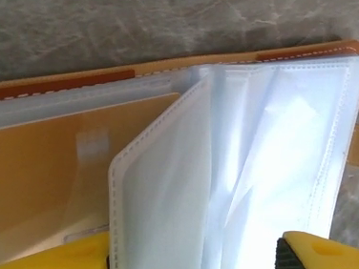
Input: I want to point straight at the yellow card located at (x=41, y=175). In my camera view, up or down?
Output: Up.
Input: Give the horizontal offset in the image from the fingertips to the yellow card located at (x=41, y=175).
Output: 40 mm left.
